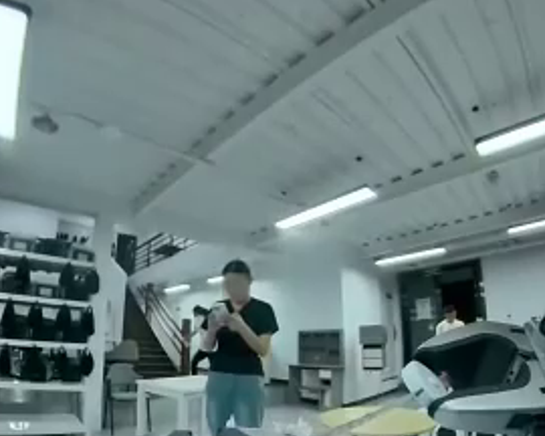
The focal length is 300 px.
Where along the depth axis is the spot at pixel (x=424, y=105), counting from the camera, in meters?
About 2.546 meters.
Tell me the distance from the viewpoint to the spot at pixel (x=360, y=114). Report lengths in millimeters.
2647 millimeters from the camera.
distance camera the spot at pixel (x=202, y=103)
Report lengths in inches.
Somewhere near 94.4 inches.
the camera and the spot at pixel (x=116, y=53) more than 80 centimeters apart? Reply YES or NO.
YES.
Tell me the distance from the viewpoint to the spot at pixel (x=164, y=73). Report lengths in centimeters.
206.5 centimeters.
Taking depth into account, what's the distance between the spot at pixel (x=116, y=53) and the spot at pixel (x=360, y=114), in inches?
Close to 76.4 inches.
